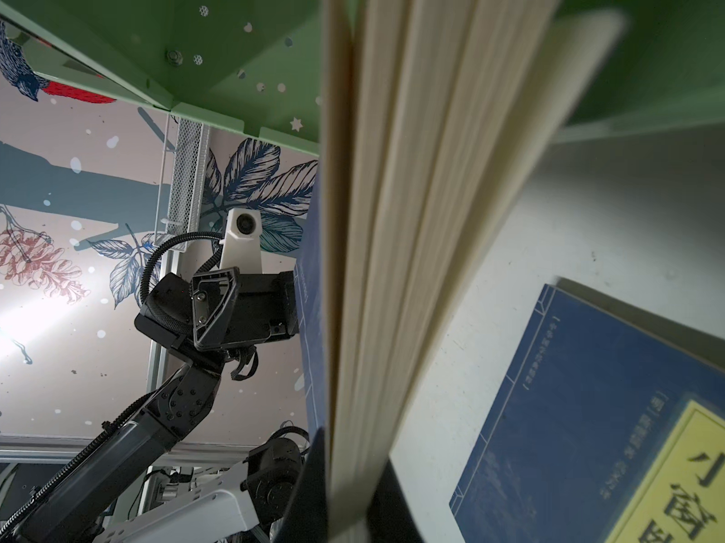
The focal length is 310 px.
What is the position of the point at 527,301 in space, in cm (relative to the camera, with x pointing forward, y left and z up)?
(22.6, -11.7, -2.0)

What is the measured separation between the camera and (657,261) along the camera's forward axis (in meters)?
0.158

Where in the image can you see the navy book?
(408, 236)

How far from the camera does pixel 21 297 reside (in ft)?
1.815

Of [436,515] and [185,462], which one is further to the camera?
[185,462]

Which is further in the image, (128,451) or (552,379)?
(128,451)

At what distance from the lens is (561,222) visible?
21.1 cm

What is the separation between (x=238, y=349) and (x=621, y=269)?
337mm

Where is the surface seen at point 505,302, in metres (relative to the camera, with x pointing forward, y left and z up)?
(0.244, -0.110, -0.023)

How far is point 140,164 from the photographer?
546mm

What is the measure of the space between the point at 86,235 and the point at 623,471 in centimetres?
77.7

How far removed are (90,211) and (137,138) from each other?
0.158 m

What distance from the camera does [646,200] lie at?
0.544ft

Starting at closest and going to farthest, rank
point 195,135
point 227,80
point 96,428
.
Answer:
point 227,80, point 195,135, point 96,428

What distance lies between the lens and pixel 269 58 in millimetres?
225

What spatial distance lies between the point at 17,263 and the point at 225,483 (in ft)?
1.838

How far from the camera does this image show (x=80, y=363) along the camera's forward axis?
2.000 feet

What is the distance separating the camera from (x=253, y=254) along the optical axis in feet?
1.110
